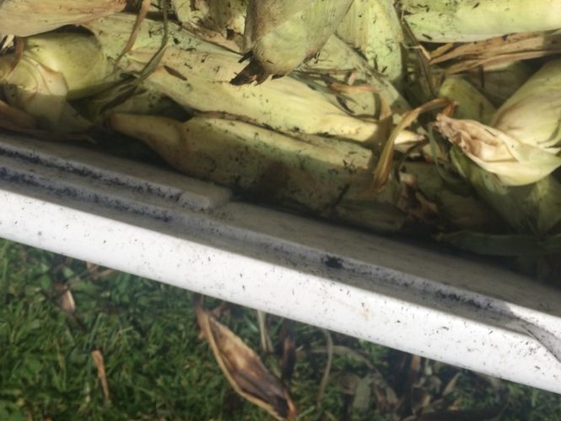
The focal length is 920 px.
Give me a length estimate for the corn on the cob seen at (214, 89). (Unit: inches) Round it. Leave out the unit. 10
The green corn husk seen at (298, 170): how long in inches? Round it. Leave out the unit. 11
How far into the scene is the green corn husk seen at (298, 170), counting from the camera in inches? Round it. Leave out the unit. 26
